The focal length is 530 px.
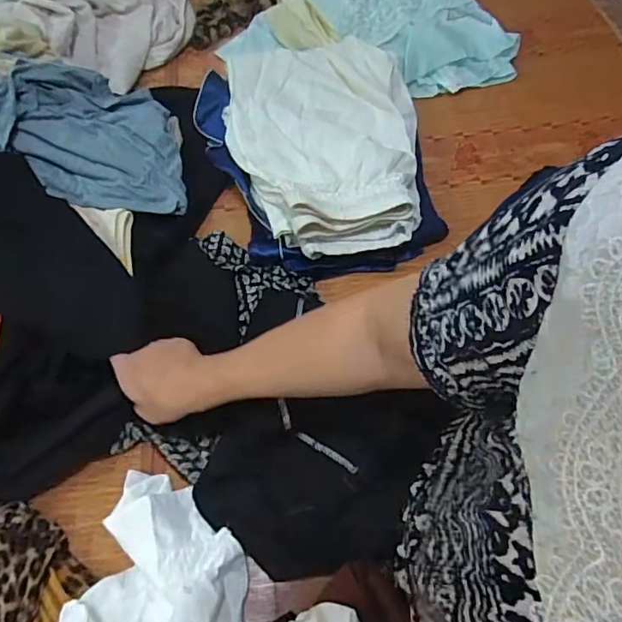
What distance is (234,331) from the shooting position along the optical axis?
649mm

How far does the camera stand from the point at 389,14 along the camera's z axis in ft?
2.953

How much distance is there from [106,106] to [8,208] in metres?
0.224

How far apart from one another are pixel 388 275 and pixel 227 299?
0.221 metres

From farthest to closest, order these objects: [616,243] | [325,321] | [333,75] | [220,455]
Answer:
[333,75] > [220,455] > [325,321] > [616,243]

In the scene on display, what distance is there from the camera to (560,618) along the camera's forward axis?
8.65 inches

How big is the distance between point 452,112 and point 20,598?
859 millimetres

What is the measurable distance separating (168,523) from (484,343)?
39.8 centimetres

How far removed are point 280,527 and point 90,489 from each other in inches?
8.64

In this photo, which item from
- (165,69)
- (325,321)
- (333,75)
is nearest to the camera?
(325,321)

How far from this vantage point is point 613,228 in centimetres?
19.8

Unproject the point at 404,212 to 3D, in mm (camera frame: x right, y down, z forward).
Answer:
(120, -130, 669)

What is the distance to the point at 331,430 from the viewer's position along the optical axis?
57.3 cm

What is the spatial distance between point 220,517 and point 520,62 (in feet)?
2.933

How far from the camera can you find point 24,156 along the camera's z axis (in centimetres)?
66.8

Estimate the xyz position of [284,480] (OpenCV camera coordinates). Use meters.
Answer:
(-0.027, 0.169, 0.554)

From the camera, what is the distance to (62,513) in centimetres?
58.6

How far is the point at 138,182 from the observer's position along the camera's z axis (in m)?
0.709

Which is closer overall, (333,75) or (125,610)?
(125,610)

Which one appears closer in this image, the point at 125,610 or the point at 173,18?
the point at 125,610

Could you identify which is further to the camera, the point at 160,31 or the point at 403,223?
the point at 160,31

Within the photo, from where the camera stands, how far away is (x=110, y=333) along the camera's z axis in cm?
60.8

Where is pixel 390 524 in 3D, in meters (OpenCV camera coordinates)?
(0.075, 0.199, 0.520)
